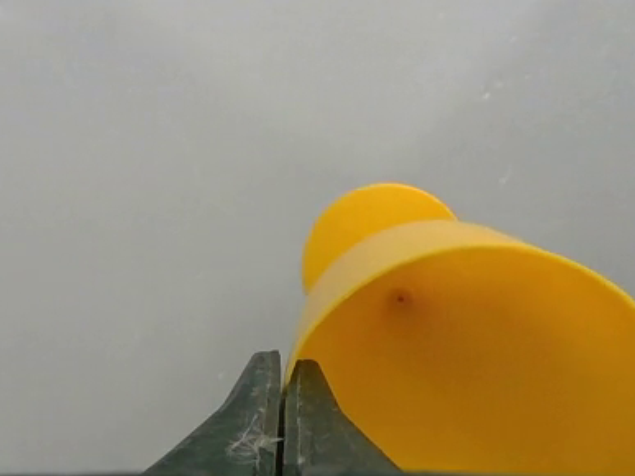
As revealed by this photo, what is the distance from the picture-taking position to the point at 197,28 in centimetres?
47.7

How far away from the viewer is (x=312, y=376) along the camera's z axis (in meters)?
0.126

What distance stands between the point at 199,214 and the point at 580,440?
0.407 meters

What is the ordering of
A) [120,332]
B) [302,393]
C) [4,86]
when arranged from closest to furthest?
[302,393] < [4,86] < [120,332]

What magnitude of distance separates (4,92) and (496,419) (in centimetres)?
40.8

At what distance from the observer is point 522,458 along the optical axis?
0.164 metres

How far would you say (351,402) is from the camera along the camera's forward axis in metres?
0.186

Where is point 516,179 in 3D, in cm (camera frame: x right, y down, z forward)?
(18.5, -5.3, 61.4)

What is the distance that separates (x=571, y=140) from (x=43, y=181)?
18.41 inches

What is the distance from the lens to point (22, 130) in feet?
1.496

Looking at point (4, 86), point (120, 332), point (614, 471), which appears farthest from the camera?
point (120, 332)

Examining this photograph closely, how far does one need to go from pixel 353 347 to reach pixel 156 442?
43.9 centimetres

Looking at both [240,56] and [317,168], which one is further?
[317,168]

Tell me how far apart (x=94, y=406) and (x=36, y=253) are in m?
0.148

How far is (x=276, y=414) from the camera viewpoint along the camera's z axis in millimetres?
105

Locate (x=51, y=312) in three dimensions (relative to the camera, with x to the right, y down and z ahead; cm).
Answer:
(-21.4, 6.0, 50.3)

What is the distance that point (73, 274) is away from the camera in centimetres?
49.9

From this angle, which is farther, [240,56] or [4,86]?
[240,56]

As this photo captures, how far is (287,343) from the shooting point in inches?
23.18

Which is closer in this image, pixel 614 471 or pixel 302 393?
pixel 302 393

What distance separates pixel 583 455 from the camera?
149 mm

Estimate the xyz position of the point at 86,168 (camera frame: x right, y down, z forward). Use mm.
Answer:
(-173, -52, 479)

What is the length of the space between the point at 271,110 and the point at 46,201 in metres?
0.185
